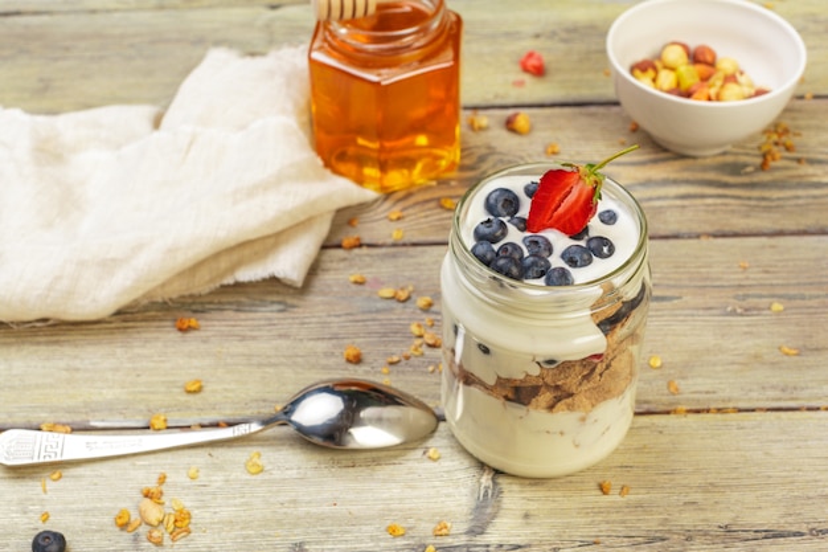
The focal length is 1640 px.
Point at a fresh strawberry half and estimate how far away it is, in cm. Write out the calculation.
Pixel: (568, 196)
Opposite edges: (529, 230), (636, 146)
Apparent size = √((636 − 529)² + (230 − 146)²) = 136 px
True size ≈ 4.7 cm
Distance from the camera = focal length × true size ÷ apparent size = 1640 × 4.7 ÷ 136 = 56.7 cm
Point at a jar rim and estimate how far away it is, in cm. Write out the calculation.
Pixel: (550, 289)
Opposite edges: (453, 223), (646, 246)
Apparent size = √((646 − 453)² + (246 − 223)²) = 194 px
True size ≈ 6.7 cm
Distance from the camera = focal length × true size ÷ apparent size = 1640 × 6.7 ÷ 194 = 56.6 cm
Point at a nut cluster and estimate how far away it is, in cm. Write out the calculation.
Pixel: (696, 74)
Opposite edges: (632, 64), (767, 90)
Apparent size = √((767 − 632)² + (90 − 64)²) = 137 px
True size ≈ 6.4 cm
Distance from the camera = focal length × true size ÷ apparent size = 1640 × 6.4 ÷ 137 = 76.6 cm
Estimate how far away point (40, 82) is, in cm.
81.0
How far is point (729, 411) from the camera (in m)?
0.641
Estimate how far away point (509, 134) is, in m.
0.775
